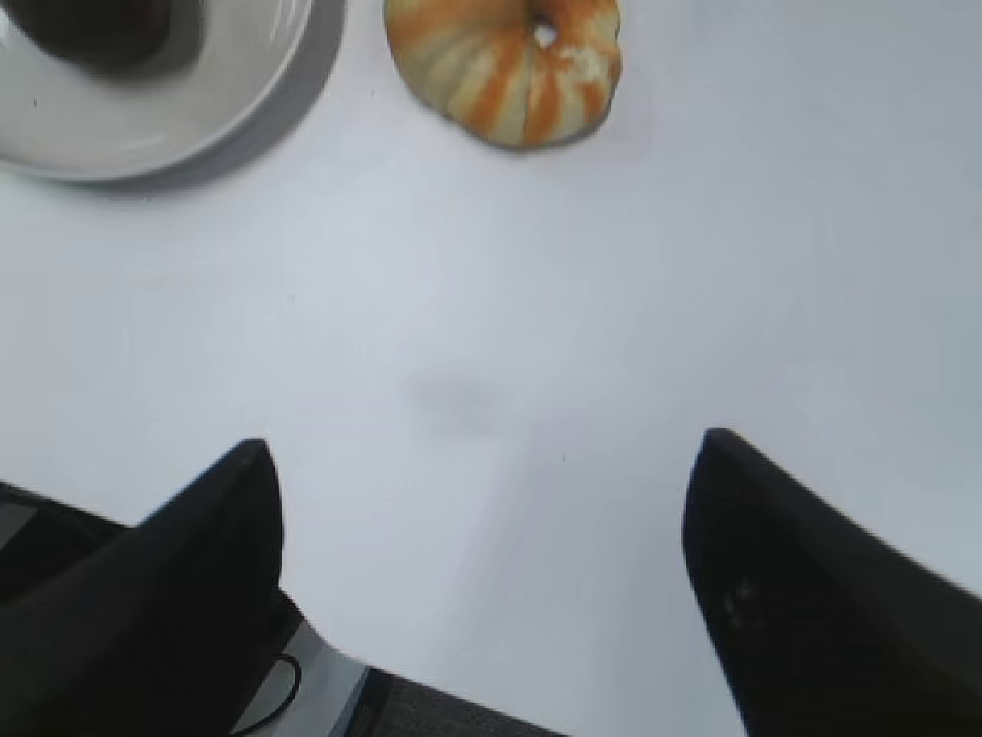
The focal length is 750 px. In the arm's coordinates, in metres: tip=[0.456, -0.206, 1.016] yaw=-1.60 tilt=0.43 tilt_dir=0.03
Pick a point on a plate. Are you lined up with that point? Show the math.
Plate: pixel (183, 108)
Going straight down, the gripper lands at: (491, 397)
Error right in the picture ≈ -0.134 m
Error up in the picture ≈ 0.127 m
Picture right, in the arm's axes = (cos(yaw), sin(yaw)) = (cos(-1.60), sin(-1.60)) = (-0.029, -1.000)
Picture up, in the arm's axes = (-sin(yaw), cos(yaw)) = (1.000, -0.029)
Move = error right * picture right + error up * picture up = -0.134 * (-0.029, -1.000) + 0.127 * (1.000, -0.029) = (0.131, 0.130) m
Goal = tip + move = (0.456, -0.206) + (0.131, 0.130) = (0.587, -0.076) m
Distance to move = sqrt(0.131^2 + 0.130^2) = 0.185 m
Lined up (within 0.02 m)? 0.185 >= 0.02, so no
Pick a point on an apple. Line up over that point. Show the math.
Apple: pixel (102, 33)
Going straight down, the gripper lands at: (491, 397)
Error right in the picture ≈ -0.153 m
Error up in the picture ≈ 0.147 m
Picture right, in the arm's axes = (cos(yaw), sin(yaw)) = (cos(-1.60), sin(-1.60)) = (-0.029, -1.000)
Picture up, in the arm's axes = (-sin(yaw), cos(yaw)) = (1.000, -0.029)
Move = error right * picture right + error up * picture up = -0.153 * (-0.029, -1.000) + 0.147 * (1.000, -0.029) = (0.151, 0.149) m
Goal = tip + move = (0.456, -0.206) + (0.151, 0.149) = (0.607, -0.057) m
Distance to move = sqrt(0.151^2 + 0.149^2) = 0.212 m
Lined up already (within 0.02 m)? 0.212 >= 0.02, so no
